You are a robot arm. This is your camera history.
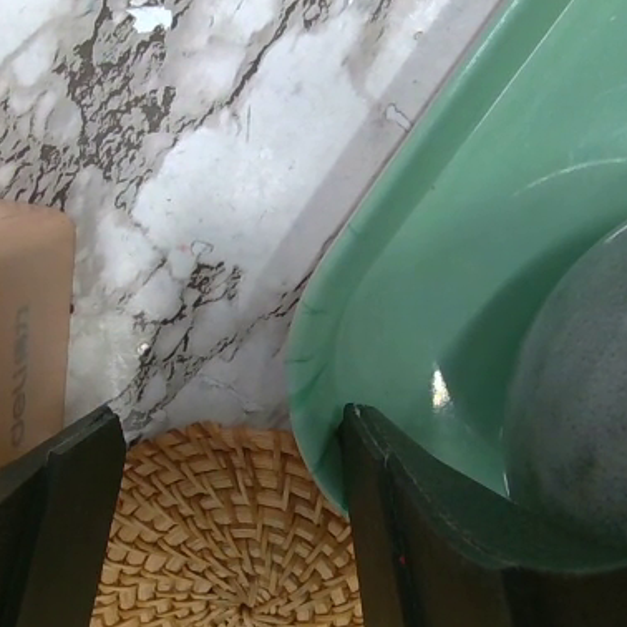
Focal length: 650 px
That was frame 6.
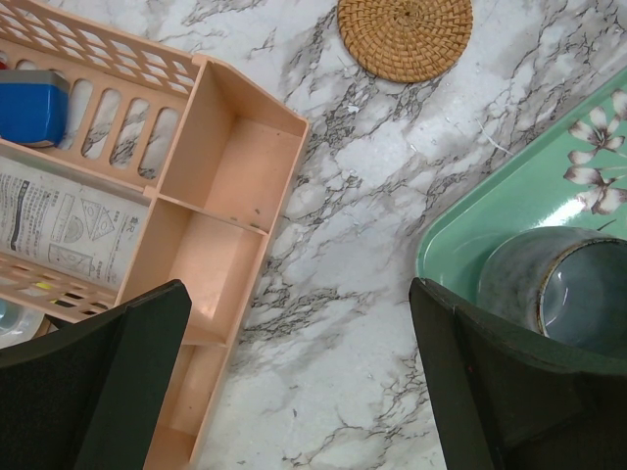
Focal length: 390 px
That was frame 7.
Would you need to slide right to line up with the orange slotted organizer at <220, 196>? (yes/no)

No

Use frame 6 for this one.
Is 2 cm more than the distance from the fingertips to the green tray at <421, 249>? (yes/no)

No

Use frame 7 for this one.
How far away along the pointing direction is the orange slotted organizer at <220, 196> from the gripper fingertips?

13.7 cm

